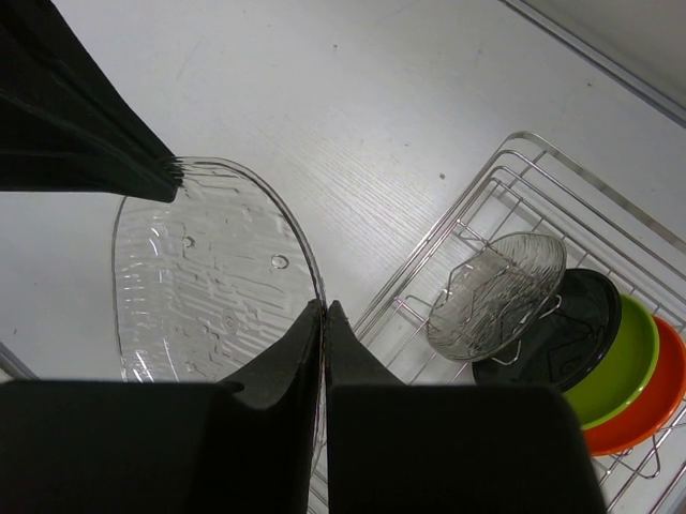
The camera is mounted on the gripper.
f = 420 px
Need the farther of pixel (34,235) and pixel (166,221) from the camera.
I'd go with pixel (34,235).
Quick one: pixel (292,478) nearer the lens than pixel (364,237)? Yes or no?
yes
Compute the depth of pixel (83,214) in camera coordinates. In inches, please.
About 19.8 inches from the camera.
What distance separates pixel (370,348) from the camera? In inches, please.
18.4 inches.
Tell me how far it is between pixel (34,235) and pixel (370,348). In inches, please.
I get 16.8 inches.
